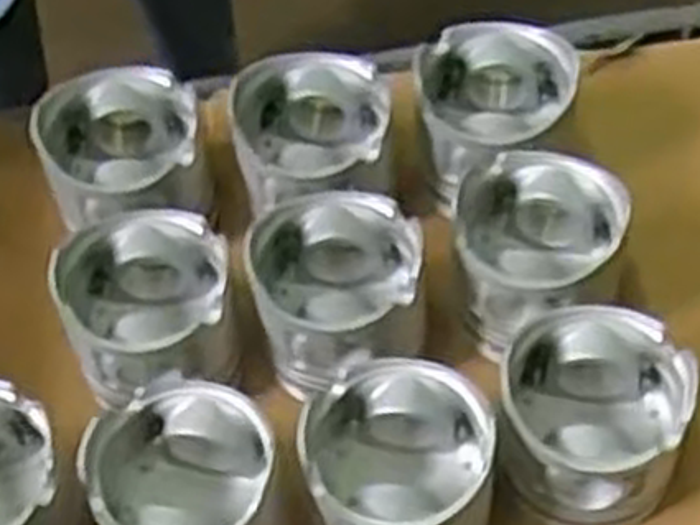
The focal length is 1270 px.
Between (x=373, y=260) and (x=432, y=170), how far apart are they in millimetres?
79

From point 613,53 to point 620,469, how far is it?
1.124 ft

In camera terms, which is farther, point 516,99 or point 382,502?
point 516,99

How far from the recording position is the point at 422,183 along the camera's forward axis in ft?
2.500

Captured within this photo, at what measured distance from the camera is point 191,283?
72.4cm

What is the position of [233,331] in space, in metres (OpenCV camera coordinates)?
(-0.063, 0.037, 0.684)

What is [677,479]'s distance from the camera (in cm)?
66.3

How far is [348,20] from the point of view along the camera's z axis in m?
1.979

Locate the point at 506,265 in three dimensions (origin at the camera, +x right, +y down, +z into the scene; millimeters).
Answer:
(83, 2, 676)

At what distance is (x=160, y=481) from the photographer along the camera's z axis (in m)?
0.665

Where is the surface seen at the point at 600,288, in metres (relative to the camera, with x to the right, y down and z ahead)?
(0.141, 0.015, 0.715)

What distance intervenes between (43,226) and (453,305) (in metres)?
0.250

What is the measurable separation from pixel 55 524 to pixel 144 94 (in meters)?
0.263

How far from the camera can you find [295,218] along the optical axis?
2.294 ft

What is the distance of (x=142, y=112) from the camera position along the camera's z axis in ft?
2.544

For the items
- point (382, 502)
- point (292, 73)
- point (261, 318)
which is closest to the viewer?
point (382, 502)

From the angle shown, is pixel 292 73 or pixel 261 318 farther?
pixel 292 73

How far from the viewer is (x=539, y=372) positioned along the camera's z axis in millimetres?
659

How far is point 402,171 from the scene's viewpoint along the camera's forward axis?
758 mm

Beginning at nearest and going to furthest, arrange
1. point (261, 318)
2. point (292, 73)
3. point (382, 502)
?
point (382, 502)
point (261, 318)
point (292, 73)

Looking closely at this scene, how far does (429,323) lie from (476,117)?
12.1 centimetres

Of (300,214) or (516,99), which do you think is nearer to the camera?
(300,214)

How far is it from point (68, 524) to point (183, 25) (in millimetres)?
900
